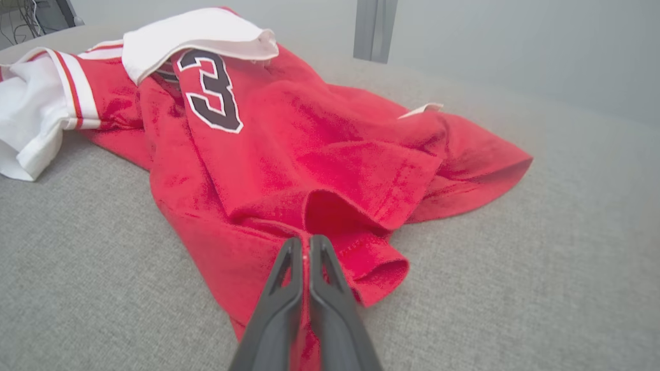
- need distance the surface at (141, 324) to the surface at (578, 62)
No need to be exact.
- The 3D distance between the surface at (141, 324) and the surface at (578, 62) comes to 66 cm.
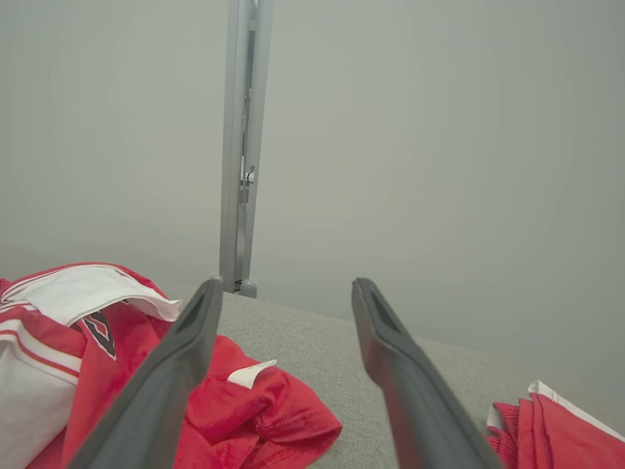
- need distance the surface at (277, 349) to the surface at (392, 288)
No need to be exact.
- The 3D distance between the surface at (277, 349) and the surface at (392, 288) comes to 40 cm.
